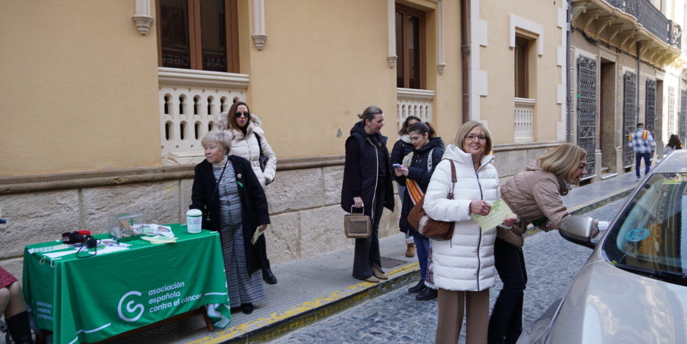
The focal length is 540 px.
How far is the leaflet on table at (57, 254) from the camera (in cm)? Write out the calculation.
Edge pixels: (42, 255), (77, 250)
Physical size ≈ 23.2 cm
Size in pixels = √((77 − 42)² + (255 − 250)²) = 35 px
Distance from the camera = focal length × physical size / size in pixels = 540 × 23.2 / 35 = 357.9 cm
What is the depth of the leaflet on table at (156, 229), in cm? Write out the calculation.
Edge pixels: (132, 229), (173, 231)
Physical size ≈ 31.5 cm
Size in pixels = √((173 − 132)² + (231 − 229)²) = 41 px
Distance from the camera = focal length × physical size / size in pixels = 540 × 31.5 / 41 = 414.9 cm
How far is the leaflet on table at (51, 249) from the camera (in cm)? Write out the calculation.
Edge pixels: (28, 252), (68, 244)
Physical size ≈ 28.4 cm
Size in pixels = √((68 − 28)² + (252 − 244)²) = 41 px
Distance from the camera = focal length × physical size / size in pixels = 540 × 28.4 / 41 = 374.0 cm
